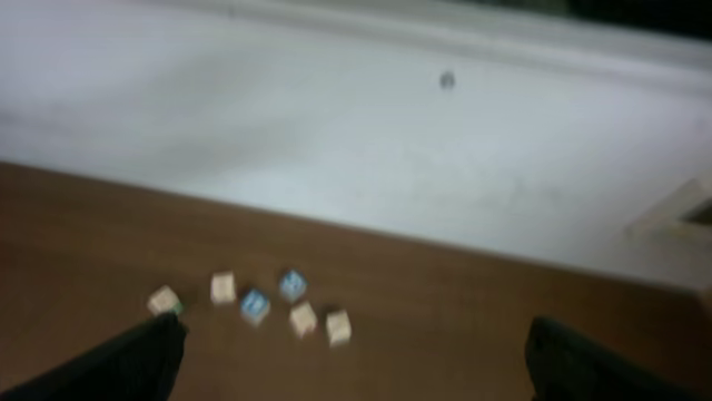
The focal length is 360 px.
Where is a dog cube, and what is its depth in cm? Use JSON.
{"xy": [303, 318], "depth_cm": 52.8}
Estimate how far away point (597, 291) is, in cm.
63.9
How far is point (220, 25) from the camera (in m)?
0.39
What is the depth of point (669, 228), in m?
0.54
